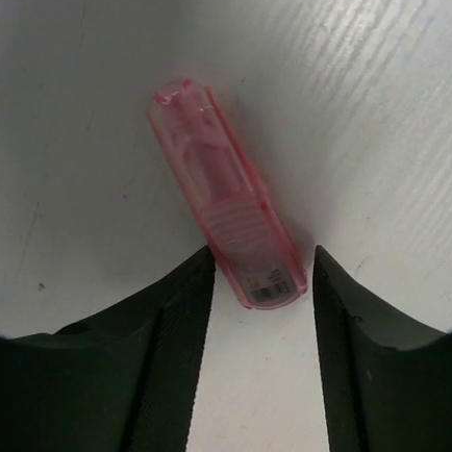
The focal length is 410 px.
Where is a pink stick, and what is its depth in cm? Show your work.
Pixel: (225, 202)
Edge pixels: (166, 86), (284, 305)
Apparent size = sqrt((284 - 166)**2 + (305 - 86)**2) = 249 px
Real size ~ 7.9 cm
Depth = focal length * real size / apparent size = 410 * 7.9 / 249 = 13.0 cm
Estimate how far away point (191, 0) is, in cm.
10.9
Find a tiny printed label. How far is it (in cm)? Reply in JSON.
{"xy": [271, 282], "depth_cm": 13.3}
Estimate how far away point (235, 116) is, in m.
0.125
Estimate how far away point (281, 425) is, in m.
0.205
